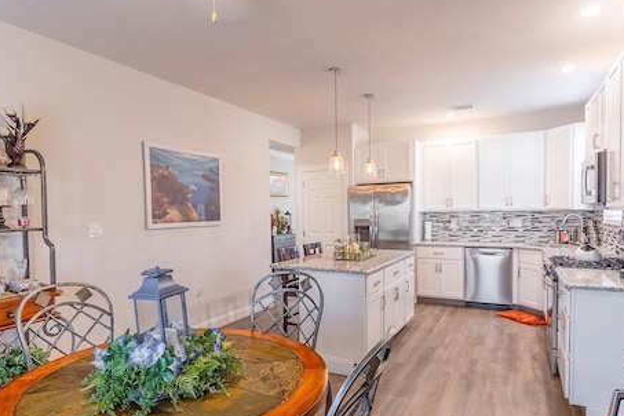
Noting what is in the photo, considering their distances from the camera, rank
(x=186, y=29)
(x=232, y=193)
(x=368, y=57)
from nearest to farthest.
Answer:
(x=186, y=29) → (x=368, y=57) → (x=232, y=193)

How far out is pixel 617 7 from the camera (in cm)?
268

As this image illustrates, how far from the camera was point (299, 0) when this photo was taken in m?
2.51

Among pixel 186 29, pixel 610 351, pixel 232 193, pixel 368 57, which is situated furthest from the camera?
pixel 232 193

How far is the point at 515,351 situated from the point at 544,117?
3347mm

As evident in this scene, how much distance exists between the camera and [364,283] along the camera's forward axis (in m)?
3.14

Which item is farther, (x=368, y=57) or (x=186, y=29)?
(x=368, y=57)

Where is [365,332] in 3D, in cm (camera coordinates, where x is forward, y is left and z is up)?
(312, -44, -101)

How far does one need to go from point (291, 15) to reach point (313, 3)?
0.70 ft

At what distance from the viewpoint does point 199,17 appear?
2649 millimetres

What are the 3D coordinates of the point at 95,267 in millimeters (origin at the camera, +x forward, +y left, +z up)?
(3273, 1803, -507)

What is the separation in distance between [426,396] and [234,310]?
2678 millimetres

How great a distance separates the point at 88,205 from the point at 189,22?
65.7 inches

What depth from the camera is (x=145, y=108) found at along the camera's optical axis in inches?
150

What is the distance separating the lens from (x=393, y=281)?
3.77 metres

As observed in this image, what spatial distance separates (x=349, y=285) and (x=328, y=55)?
6.36 ft

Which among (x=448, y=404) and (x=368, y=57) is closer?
(x=448, y=404)

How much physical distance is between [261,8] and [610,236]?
400 cm

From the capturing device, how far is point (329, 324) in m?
3.27

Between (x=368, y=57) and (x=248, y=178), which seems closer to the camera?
(x=368, y=57)

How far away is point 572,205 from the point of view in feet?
15.6

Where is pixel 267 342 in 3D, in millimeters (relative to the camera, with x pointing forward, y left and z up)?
(1793, 204, -627)

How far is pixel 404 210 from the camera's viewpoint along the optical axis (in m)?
5.64
